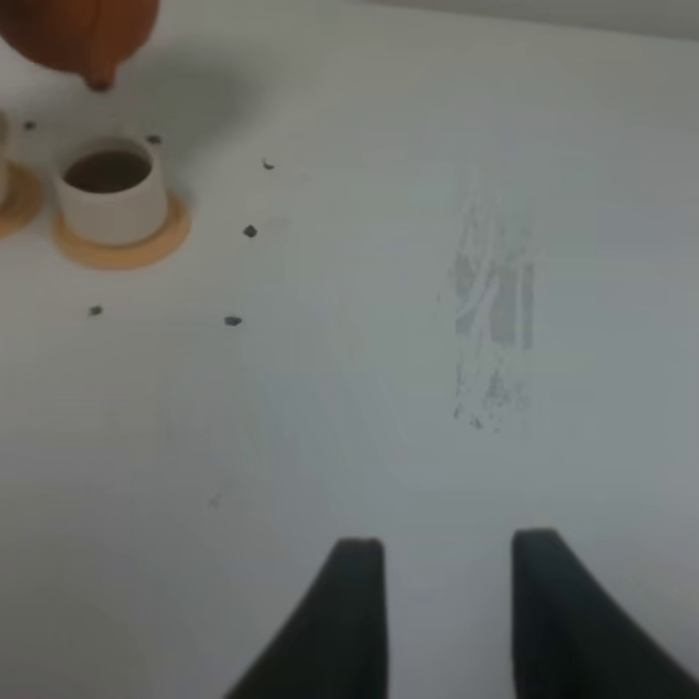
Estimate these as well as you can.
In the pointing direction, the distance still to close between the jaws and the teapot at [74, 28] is 34.2cm.
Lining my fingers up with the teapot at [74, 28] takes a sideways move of 14.7cm to the left.
